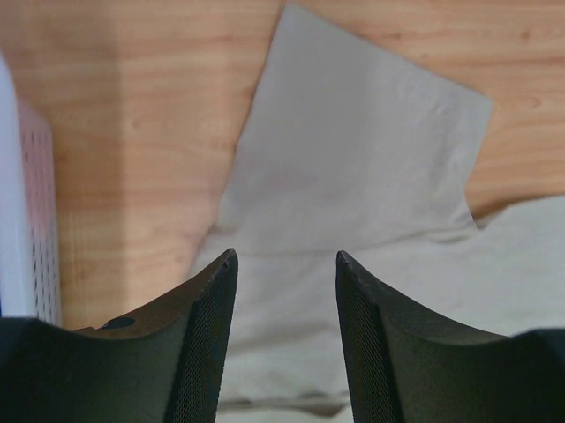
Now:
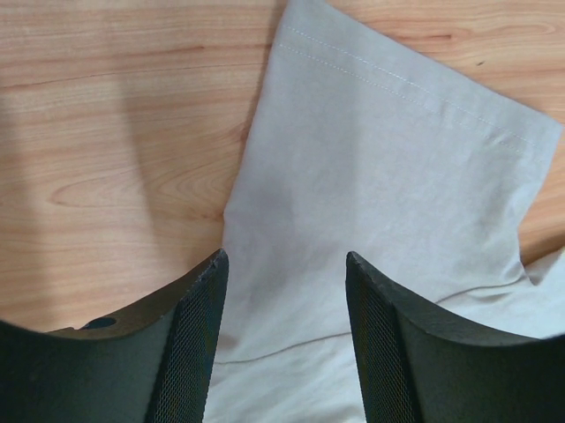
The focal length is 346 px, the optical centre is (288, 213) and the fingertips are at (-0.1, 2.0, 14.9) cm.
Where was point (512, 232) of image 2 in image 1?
[457, 183]
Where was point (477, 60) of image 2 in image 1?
[421, 53]
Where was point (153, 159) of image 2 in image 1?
[195, 105]
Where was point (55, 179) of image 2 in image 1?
[136, 113]
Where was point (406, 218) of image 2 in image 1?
[370, 166]
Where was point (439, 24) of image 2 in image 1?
[391, 27]
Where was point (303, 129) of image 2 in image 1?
[292, 93]
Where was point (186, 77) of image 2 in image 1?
[220, 55]
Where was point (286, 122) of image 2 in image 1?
[280, 88]
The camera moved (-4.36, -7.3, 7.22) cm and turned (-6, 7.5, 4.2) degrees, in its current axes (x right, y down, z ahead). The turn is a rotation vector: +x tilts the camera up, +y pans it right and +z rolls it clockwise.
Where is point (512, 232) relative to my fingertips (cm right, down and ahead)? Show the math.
In image 1: (457, 183)
Lens distortion: small
Without the rotation = (457, 183) rotated by (6, -7.5, -4.2) degrees = (402, 138)
Parallax in x = 402 - 512 = -110 px
Pixels from centre = 402 - 288 = 114 px
Depth = (focal length * move right - pixels from centre * move ahead) / parallax = (346 * (-4.36) - 114 * 7.22) / (-110) = (-1508.56 - 823.08) / (-110) = -2331.64 / (-110) = 21.2 cm
Right of the camera ≈ 13.9 cm
Down from the camera ≈ 1.1 cm
From the fingertips = (right, down, depth) - fingertips = (13.9, 1.1, 21.2) - (-0.1, 2.0, 14.9) = (14.0, -0.9, 6.3) cm
Would closing now pinch that exact spot? no
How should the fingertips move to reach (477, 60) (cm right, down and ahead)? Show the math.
In image 1: (421, 53)
Lens distortion: small
Without the rotation = (421, 53) rotated by (6, -7.5, -4.2) degrees = (364, 6)
Parallax in x = 364 - 477 = -113 px
Pixels from centre = 364 - 288 = 76 px
Depth = (focal length * move right - pixels from centre * move ahead) / parallax = (346 * (-4.36) - 76 * 7.22) / (-113) = (-1508.56 - 548.72) / (-113) = -2057.28 / (-113) = 18.2 cm
Right of the camera ≈ 10.1 cm
Down from the camera ≈ -8.2 cm
From the fingertips = (right, down, depth) - fingertips = (10.1, -8.2, 18.2) - (-0.1, 2.0, 14.9) = (10.2, -10.2, 3.3) cm
Would closing now pinch that exact spot? no
